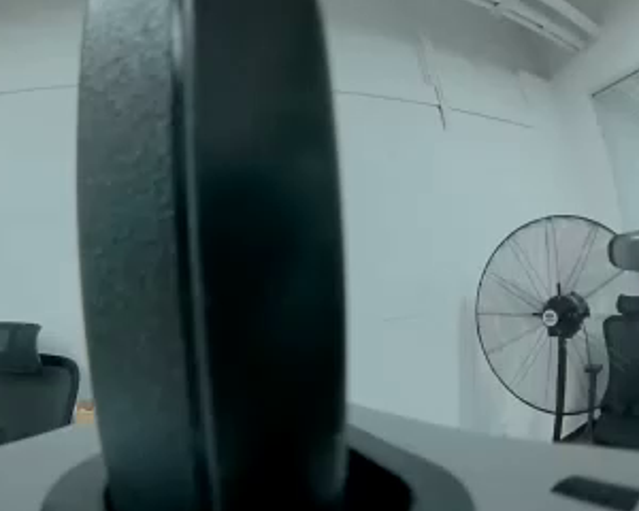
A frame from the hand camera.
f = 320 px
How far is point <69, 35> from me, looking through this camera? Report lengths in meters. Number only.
0.958
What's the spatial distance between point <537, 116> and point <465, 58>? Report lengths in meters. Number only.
0.654
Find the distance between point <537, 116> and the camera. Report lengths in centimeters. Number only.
192.8
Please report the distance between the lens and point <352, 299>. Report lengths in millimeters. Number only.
1293
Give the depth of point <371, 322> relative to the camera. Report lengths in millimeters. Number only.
1313
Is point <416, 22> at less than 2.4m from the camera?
yes
